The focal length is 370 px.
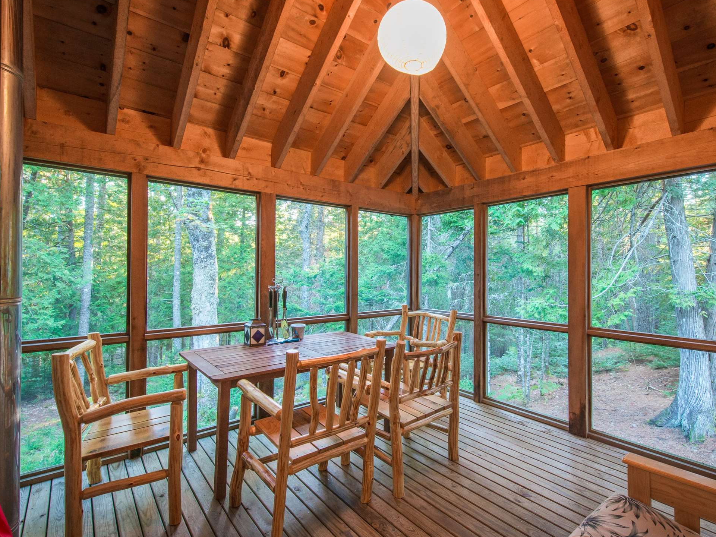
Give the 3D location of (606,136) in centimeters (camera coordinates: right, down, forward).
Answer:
(206, -109, 291)

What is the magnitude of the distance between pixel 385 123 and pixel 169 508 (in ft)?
11.6

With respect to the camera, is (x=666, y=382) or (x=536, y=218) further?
(x=536, y=218)

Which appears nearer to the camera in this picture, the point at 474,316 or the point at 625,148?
the point at 625,148

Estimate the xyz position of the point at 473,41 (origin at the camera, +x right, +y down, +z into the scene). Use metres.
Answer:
(0.99, -1.94, 3.10)

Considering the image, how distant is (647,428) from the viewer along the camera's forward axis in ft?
9.35

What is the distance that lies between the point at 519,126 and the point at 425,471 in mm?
3227

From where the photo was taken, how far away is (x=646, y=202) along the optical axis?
292cm

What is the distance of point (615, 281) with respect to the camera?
3.07 m

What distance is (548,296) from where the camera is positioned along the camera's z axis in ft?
11.7

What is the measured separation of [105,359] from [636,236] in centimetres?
445

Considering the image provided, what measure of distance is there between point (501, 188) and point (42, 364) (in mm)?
4215

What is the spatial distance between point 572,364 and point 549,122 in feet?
7.20

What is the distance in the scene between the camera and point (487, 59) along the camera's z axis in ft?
10.4

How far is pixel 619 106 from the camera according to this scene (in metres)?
2.92

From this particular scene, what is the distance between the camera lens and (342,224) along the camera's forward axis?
440 cm

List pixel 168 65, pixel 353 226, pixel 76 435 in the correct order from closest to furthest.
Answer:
pixel 76 435 → pixel 168 65 → pixel 353 226

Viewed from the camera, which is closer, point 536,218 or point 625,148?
point 625,148

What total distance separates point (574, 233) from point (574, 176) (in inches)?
20.5

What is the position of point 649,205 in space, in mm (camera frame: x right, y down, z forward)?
(2425, -523, 2896)

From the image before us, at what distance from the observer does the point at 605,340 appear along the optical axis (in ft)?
10.3

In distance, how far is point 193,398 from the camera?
3020 millimetres

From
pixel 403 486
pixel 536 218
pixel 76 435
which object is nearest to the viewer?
pixel 76 435
